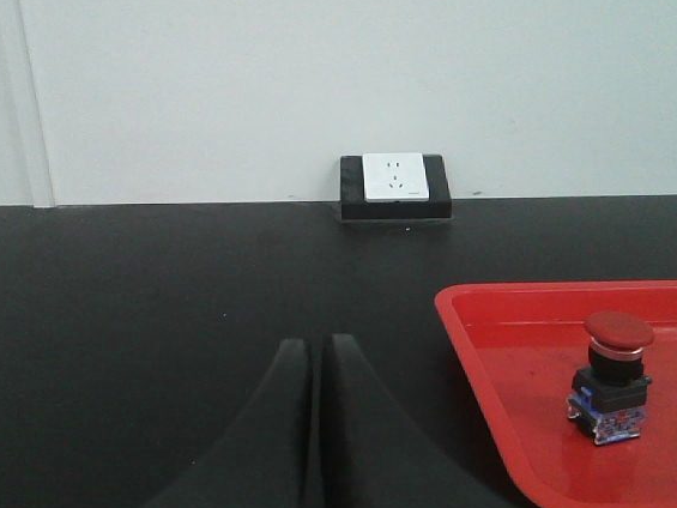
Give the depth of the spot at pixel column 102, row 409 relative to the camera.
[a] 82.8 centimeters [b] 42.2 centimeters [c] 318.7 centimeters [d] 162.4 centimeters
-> [b]
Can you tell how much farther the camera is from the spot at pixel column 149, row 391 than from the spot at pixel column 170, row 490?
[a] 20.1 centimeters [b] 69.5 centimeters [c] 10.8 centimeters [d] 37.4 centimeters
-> [d]
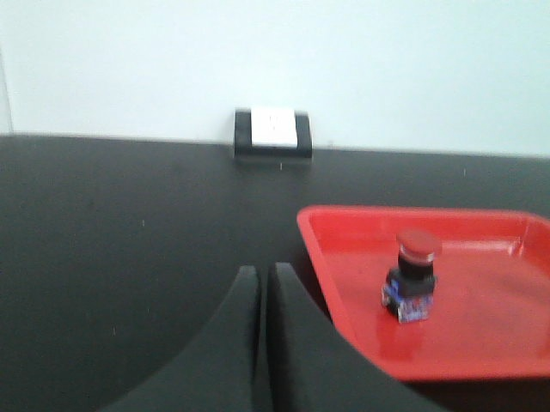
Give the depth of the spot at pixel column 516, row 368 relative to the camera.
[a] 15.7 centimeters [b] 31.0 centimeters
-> [b]
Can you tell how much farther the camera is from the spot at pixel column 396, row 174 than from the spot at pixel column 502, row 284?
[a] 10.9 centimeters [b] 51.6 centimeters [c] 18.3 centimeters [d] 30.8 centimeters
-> [d]
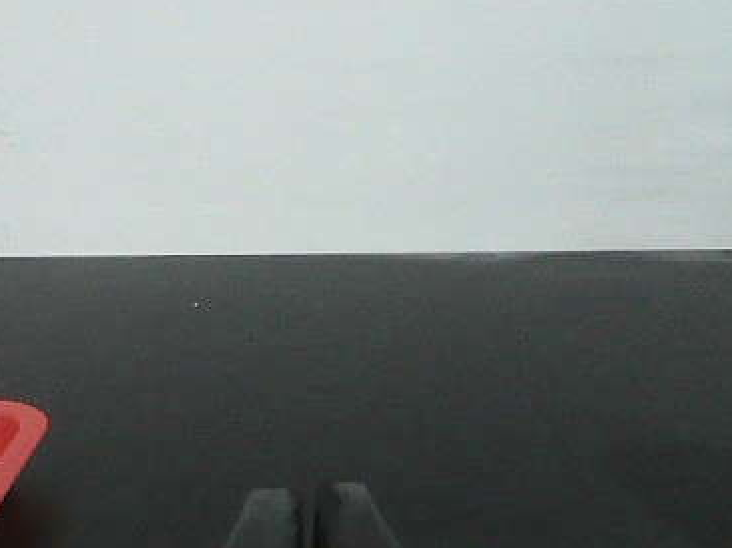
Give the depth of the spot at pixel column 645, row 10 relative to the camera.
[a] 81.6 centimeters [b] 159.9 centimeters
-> [a]
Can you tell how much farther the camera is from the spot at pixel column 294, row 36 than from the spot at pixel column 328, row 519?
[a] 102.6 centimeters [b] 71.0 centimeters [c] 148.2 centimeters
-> [b]
